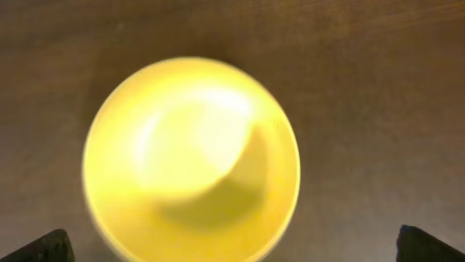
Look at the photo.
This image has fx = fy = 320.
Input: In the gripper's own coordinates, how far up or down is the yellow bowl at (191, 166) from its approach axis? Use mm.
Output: 42 millimetres down.
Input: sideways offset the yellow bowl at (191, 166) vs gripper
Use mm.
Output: 25 millimetres left.
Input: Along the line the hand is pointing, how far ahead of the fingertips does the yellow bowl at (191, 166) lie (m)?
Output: ~0.115 metres.
